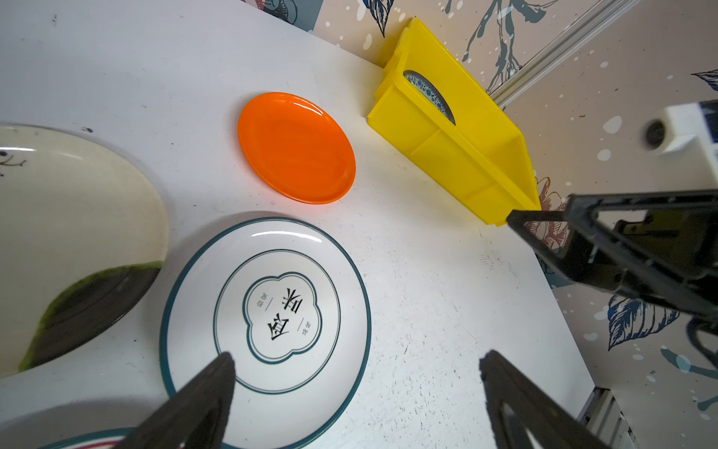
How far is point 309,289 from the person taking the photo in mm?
263

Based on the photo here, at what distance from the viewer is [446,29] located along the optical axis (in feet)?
1.765

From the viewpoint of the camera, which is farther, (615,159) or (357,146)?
(615,159)

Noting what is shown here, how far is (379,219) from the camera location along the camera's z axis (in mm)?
364

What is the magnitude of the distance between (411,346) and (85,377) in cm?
28.7

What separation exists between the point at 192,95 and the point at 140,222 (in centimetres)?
14.7

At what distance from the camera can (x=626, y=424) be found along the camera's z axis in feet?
1.782

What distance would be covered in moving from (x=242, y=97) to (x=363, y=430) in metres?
0.368

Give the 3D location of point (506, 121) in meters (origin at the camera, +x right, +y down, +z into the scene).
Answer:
(0.346, -0.211, 0.584)

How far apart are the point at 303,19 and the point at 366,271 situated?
420mm

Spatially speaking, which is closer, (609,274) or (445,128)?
(609,274)

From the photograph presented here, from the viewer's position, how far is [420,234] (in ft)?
1.320

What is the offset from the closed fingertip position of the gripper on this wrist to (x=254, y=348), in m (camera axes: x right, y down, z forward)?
(-0.088, 0.053, 0.119)

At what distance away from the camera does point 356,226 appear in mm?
335

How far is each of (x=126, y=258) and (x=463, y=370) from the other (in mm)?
389

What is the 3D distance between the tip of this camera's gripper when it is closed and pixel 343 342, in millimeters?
179

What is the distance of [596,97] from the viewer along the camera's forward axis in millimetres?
578

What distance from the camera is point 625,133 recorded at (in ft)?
1.763

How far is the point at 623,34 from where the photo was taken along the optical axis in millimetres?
544

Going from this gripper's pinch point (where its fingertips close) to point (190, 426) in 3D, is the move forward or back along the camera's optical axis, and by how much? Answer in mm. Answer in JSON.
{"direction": "back", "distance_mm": 25}

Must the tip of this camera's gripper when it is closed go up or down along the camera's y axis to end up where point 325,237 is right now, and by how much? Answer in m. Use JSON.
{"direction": "up", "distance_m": 0.032}

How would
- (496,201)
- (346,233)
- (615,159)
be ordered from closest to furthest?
(346,233)
(496,201)
(615,159)

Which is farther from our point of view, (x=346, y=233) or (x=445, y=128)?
(x=445, y=128)

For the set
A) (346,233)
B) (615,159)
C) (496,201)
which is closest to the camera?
(346,233)

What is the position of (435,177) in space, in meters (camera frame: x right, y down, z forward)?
(0.148, -0.074, 0.480)

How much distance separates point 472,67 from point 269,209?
644mm

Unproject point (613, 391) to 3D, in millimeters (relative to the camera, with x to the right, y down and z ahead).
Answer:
(575, 362, 563)
